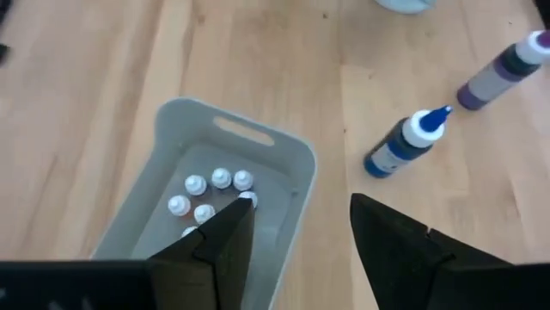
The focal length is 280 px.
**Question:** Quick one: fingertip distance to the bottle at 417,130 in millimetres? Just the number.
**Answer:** 144

